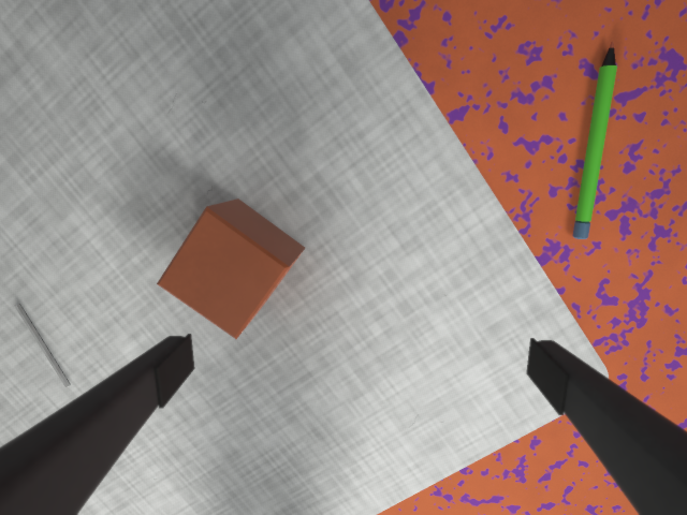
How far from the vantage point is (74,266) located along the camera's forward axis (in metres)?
0.254

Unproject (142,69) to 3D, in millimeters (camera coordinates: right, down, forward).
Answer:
(-111, -105, 224)

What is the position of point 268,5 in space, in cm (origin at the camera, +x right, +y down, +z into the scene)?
(-3.9, -13.3, 21.1)

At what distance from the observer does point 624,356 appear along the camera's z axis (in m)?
0.239

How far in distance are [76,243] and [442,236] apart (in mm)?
224

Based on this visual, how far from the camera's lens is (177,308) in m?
0.255

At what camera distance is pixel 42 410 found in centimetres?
28.1

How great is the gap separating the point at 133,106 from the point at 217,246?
106mm

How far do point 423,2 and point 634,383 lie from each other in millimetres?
253

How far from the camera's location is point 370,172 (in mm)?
226

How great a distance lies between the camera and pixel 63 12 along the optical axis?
22.0 centimetres

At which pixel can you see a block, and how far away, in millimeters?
(230, 265), 194 millimeters

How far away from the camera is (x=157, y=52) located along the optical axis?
0.725 ft

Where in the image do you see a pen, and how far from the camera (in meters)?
[595, 144], 0.207 meters

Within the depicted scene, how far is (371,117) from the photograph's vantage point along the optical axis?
0.721 ft

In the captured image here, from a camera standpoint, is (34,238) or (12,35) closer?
(12,35)

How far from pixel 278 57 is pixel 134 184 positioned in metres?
0.112

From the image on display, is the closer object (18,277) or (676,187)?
(676,187)
